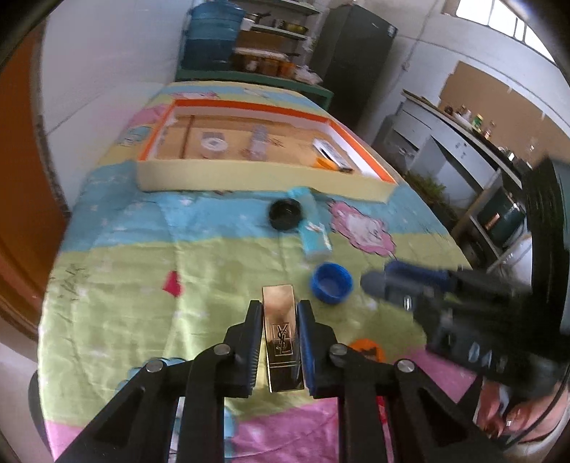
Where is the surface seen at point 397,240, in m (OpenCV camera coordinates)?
(0.130, 0.008, 0.231)

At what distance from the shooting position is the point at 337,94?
73.16 inches

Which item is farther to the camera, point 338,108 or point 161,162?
point 338,108

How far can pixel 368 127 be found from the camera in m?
2.160

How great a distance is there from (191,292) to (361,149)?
0.318m

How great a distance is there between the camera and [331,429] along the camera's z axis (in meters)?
0.089

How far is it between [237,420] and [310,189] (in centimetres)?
21.2

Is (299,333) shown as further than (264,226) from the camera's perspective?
No

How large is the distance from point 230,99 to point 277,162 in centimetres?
32.2

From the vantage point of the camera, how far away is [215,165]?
0.180m

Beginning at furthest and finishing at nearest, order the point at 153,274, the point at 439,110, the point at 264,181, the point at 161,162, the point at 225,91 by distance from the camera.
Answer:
1. the point at 439,110
2. the point at 225,91
3. the point at 264,181
4. the point at 161,162
5. the point at 153,274

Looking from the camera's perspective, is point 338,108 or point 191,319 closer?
point 191,319

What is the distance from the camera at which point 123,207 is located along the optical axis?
0.156m

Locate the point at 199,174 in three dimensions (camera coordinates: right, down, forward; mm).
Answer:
(-75, -52, 181)

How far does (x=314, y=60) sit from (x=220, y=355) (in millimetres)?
2437

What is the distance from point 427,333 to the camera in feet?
0.274

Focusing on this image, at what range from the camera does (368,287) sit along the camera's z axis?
13.5cm

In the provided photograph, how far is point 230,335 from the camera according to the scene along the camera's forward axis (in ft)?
0.279

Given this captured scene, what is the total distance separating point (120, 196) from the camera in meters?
0.164

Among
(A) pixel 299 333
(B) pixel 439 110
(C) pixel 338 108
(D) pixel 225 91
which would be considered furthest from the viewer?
(C) pixel 338 108

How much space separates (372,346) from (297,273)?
78 mm

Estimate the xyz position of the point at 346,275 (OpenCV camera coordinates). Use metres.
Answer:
(0.046, 0.032, 0.159)

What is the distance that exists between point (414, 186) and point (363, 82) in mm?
1345
